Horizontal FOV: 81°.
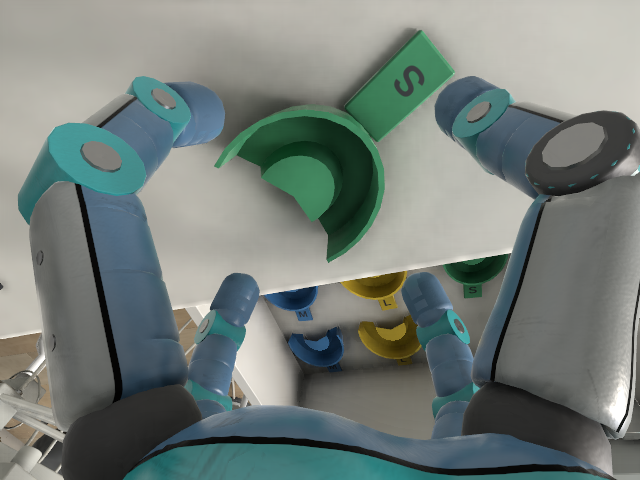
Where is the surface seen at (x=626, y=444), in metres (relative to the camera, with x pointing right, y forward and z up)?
(0.280, 0.342, -0.187)

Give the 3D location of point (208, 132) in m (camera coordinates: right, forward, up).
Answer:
(-0.029, 0.098, 0.028)

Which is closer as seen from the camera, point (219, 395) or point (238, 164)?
point (219, 395)

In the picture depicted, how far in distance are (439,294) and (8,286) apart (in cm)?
23.1

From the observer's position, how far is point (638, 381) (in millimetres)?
347

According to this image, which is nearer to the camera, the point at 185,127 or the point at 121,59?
the point at 185,127

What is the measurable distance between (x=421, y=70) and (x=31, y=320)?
0.834 feet

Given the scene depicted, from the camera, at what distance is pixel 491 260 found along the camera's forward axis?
0.37 meters

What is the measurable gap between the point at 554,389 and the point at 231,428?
0.04 m

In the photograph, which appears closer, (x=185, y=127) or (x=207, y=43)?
(x=185, y=127)

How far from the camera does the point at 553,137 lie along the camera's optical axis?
6.0cm

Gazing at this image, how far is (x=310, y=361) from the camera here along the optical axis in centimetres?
46.9

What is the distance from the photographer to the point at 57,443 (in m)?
1.17

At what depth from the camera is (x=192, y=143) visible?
9.7 centimetres

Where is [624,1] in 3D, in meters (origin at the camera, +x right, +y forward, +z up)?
(0.087, 0.107, 0.068)

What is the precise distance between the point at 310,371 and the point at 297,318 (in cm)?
10.0

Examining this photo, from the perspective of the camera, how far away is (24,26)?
131 millimetres

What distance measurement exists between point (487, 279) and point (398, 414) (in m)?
0.18

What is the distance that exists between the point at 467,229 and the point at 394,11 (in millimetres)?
86

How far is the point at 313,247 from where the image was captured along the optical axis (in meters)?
0.17

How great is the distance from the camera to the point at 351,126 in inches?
4.70

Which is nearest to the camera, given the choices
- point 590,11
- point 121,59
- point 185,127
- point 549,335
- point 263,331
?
point 549,335

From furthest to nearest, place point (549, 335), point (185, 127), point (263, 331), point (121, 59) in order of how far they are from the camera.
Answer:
1. point (263, 331)
2. point (121, 59)
3. point (185, 127)
4. point (549, 335)
